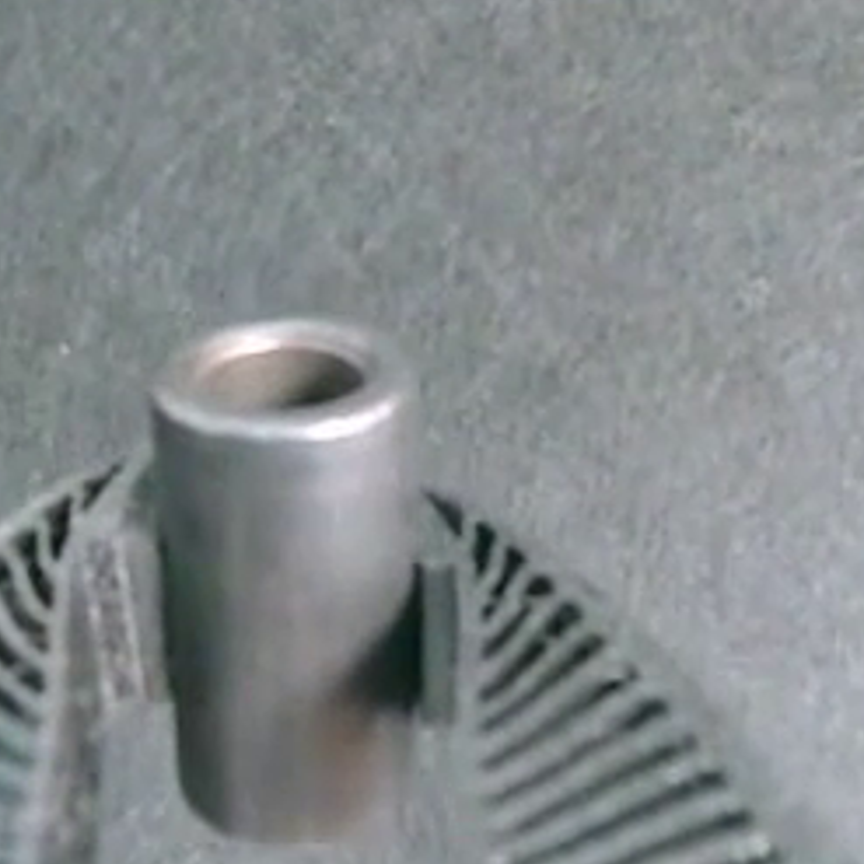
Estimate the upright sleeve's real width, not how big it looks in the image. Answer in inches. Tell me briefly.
Probably around 0.8 in.

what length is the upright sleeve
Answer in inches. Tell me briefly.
I make the upright sleeve about 1.6 in.

